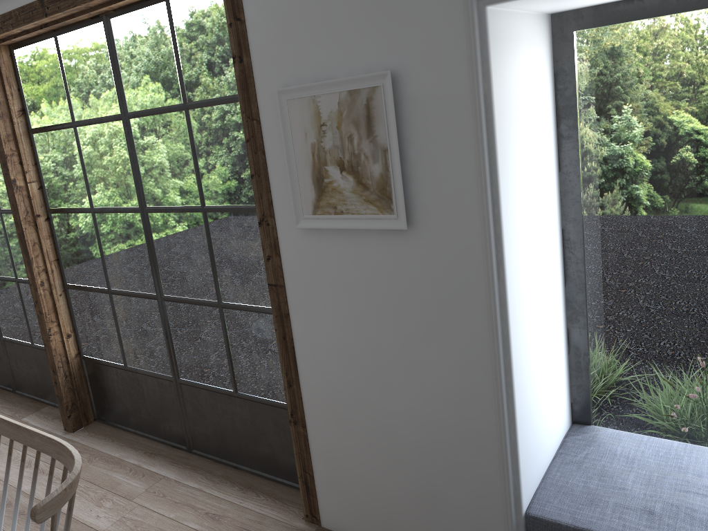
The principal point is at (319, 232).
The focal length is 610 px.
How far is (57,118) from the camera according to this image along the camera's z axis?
3077mm

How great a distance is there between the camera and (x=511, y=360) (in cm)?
179

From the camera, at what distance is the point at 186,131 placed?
255cm

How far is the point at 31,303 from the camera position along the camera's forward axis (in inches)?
146

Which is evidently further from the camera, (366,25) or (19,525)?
(19,525)

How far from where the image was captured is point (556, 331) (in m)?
2.15

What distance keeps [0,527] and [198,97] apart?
164 cm

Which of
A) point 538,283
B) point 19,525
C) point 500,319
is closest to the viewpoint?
point 500,319

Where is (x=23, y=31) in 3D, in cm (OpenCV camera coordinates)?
(-142, -97, 293)

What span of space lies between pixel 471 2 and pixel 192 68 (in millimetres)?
1248

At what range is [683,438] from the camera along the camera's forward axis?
2.13 meters

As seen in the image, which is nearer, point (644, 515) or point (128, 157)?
point (644, 515)

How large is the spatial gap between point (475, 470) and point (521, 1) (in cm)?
140

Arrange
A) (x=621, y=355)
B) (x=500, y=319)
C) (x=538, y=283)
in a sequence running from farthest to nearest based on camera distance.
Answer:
(x=621, y=355) → (x=538, y=283) → (x=500, y=319)

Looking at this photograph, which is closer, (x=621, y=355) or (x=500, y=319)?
(x=500, y=319)

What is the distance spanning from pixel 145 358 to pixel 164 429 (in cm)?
40

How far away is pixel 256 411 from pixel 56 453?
3.66 feet

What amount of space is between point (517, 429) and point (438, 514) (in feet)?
1.57

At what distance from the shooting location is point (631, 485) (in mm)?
1930

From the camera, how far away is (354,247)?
201 centimetres

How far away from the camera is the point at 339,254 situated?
2054 mm

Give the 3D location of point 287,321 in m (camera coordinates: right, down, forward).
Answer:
(-0.11, 0.33, 2.27)

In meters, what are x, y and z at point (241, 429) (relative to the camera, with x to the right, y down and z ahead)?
(-0.35, 0.91, 2.82)
